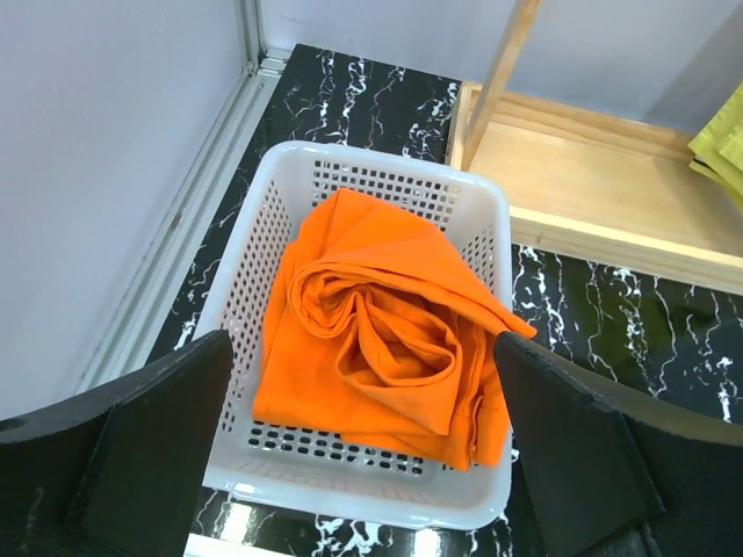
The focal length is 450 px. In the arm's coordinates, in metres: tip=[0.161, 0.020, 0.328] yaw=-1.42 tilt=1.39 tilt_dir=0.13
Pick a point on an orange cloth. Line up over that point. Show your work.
Orange cloth: pixel (383, 325)
Spot straight below the gripper: (332, 469)
Gap right in the picture: about 0.035 m
Gap up in the picture: about 0.103 m
Picture right, in the arm's axes = (cos(yaw), sin(yaw)) = (cos(-1.42), sin(-1.42)) = (0.150, -0.989)
Picture up, in the arm's axes = (-sin(yaw), cos(yaw)) = (0.989, 0.150)
Move = gap right * picture right + gap up * picture up = 0.035 * (0.150, -0.989) + 0.103 * (0.989, 0.150) = (0.107, -0.019) m
New position = tip + move = (0.161, 0.020) + (0.107, -0.019) = (0.268, 0.001) m
Length of the move = sqrt(0.107^2 + (-0.019)^2) = 0.109 m
Already lined up (within 0.02 m)? 0.109 >= 0.02, so no
